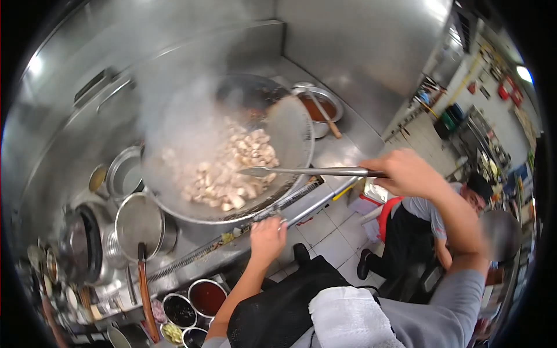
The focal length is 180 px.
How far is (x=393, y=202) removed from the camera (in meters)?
1.164

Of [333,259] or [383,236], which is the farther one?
[333,259]

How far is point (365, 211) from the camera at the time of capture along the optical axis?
156.7cm

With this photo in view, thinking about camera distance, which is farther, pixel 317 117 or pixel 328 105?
pixel 317 117

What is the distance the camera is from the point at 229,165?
64.8 cm

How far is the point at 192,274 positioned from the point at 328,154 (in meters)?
0.924

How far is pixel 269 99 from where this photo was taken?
798 mm

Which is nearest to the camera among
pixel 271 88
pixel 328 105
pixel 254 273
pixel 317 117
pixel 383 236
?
pixel 254 273

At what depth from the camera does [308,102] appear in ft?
3.447

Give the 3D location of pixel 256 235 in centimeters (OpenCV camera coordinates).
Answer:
(-5.0, 16.0, 46.7)

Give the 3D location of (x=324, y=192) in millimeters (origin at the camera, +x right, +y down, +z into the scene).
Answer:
(237, 76, 833)

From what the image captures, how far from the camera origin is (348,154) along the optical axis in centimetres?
94.9

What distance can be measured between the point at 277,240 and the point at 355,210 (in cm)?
136.0

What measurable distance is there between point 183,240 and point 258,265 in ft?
1.663

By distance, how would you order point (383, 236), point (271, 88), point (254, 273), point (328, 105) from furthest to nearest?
1. point (383, 236)
2. point (328, 105)
3. point (271, 88)
4. point (254, 273)

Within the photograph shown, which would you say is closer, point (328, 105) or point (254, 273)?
point (254, 273)

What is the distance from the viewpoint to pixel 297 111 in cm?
70.7

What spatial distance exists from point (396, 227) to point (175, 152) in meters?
1.382

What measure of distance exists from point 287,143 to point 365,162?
1.458ft

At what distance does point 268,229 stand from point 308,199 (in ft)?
1.234

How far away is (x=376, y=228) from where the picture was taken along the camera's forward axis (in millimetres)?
1319

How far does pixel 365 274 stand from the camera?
52.56 inches

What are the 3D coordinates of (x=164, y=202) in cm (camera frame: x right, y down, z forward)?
(-36.2, 8.5, 50.4)
